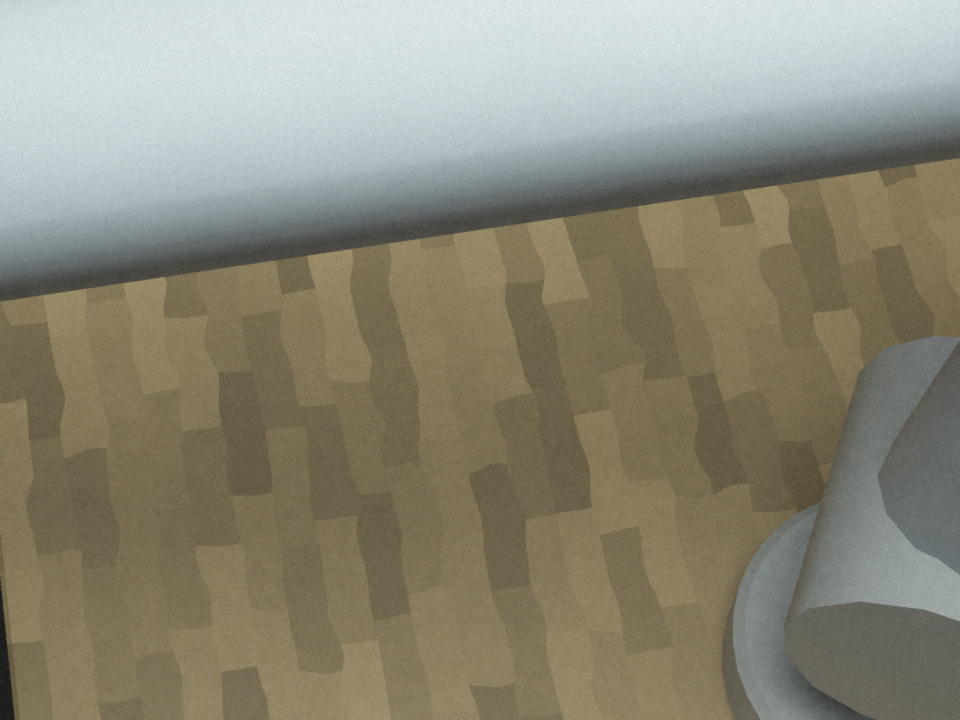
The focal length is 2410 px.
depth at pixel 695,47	51 cm
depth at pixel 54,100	54 cm
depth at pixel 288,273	101 cm
